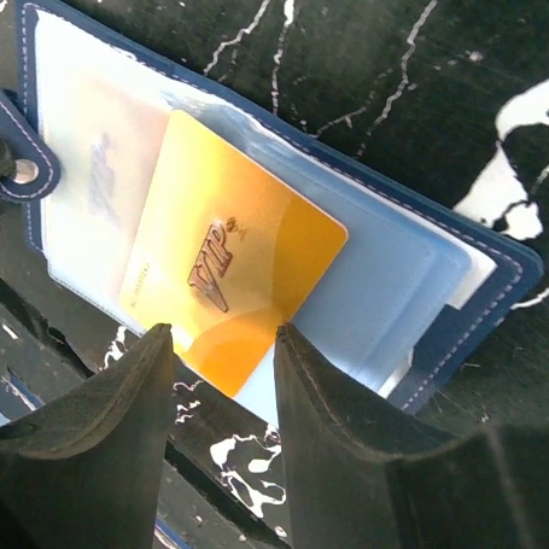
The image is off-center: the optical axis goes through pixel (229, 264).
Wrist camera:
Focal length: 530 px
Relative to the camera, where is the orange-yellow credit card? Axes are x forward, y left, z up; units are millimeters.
(144, -2, 5)
